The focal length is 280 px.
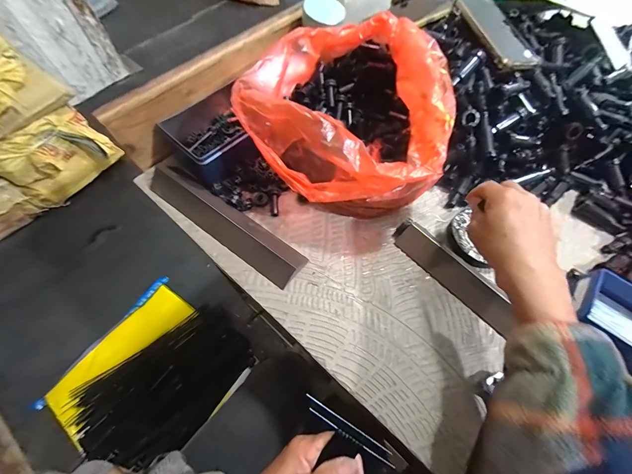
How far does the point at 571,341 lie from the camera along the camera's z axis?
21.0 cm

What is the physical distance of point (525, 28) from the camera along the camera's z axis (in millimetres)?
465

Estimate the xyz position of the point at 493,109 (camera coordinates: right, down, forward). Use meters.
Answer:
(0.257, -0.185, 0.411)

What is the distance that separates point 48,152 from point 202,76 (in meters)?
1.322

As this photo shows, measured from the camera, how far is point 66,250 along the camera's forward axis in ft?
4.891

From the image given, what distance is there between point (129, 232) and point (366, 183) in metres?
1.350

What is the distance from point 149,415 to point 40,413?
1.500 feet

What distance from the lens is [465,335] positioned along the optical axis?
0.334m

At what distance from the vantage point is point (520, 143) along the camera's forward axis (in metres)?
0.416

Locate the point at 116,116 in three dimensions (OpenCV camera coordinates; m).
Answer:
(-0.239, -0.144, 0.340)

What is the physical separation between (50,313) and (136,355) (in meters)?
0.453

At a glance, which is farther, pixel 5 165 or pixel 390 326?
pixel 5 165

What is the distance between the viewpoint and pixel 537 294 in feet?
0.758

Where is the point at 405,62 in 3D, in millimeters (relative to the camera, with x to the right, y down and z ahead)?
(113, -221, 360)

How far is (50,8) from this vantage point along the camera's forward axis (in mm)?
1409

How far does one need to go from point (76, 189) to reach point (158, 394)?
1110 millimetres

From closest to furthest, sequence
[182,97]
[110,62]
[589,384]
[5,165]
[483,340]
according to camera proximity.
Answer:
[589,384]
[483,340]
[182,97]
[5,165]
[110,62]

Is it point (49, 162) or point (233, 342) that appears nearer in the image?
point (233, 342)

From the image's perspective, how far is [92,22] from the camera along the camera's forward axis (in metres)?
1.541

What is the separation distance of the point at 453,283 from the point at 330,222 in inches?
6.90

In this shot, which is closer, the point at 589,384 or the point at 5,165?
the point at 589,384

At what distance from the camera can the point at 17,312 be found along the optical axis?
1155 mm

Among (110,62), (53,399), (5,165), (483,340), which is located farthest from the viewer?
(110,62)
